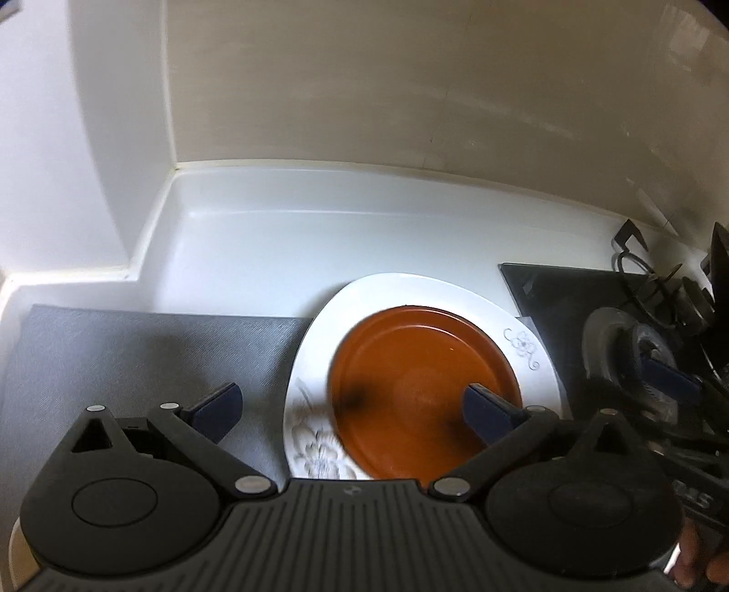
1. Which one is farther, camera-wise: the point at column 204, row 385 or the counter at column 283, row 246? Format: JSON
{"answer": "counter at column 283, row 246"}
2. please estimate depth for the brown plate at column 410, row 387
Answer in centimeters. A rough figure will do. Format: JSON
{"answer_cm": 23}
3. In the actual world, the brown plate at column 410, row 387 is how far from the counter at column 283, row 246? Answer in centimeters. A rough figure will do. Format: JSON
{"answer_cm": 18}
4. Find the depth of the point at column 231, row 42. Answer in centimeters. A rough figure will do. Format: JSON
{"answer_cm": 21}
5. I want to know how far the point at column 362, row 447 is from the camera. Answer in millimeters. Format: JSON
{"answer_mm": 198}
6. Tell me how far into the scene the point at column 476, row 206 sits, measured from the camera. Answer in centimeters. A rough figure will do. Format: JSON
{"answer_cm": 38}
